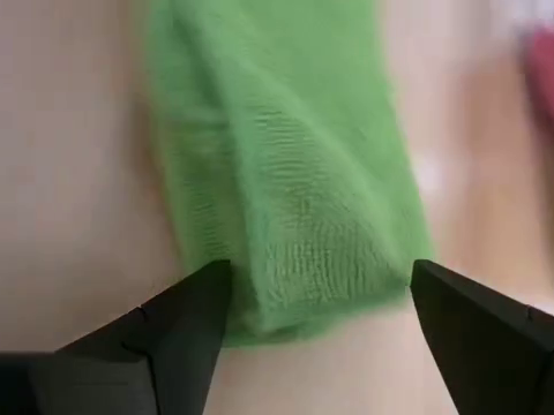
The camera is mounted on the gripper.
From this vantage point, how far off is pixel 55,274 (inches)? Its depth is about 3.8 in.
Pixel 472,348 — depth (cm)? The camera is 7.7 cm from pixel 472,348.
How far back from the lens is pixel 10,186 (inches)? Maybe 3.7 in.
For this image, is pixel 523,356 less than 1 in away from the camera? no
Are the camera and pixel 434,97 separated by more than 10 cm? yes
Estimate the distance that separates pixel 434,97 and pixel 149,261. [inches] ~7.0 in
